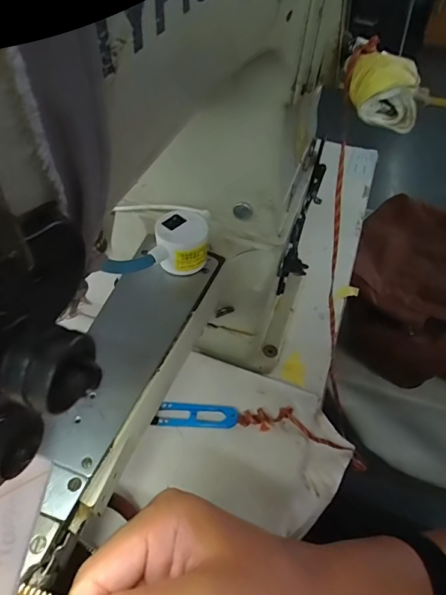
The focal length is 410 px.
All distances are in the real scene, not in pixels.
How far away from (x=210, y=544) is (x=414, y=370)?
1.744ft

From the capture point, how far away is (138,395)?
0.239 meters

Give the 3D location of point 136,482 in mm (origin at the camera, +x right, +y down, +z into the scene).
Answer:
(-71, 153, 339)

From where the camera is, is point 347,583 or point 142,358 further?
point 142,358

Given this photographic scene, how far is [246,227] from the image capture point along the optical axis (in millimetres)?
316

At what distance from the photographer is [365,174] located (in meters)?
0.650

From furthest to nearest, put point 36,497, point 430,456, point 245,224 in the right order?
point 430,456, point 245,224, point 36,497

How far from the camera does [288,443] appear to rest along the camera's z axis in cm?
35.7

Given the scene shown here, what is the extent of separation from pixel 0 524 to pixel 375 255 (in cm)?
69.3

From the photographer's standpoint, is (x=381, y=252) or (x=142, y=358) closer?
(x=142, y=358)

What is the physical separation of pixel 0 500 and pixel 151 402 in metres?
0.155

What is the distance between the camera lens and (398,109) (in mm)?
228

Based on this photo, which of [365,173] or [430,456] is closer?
[365,173]

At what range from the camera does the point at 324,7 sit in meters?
0.222

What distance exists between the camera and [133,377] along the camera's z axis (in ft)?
0.802

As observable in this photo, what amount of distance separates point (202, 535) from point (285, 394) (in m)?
0.203

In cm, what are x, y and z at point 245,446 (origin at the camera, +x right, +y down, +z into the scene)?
(1.9, 12.8, 35.2)

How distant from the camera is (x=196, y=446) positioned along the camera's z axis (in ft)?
1.170

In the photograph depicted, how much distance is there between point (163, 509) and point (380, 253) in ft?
1.970

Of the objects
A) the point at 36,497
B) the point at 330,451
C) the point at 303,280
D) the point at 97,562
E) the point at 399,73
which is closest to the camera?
the point at 36,497

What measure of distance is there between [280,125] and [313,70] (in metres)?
0.038

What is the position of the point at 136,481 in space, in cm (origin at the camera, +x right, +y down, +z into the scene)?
(-7.2, 15.2, 33.9)

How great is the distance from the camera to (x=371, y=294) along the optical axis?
651mm
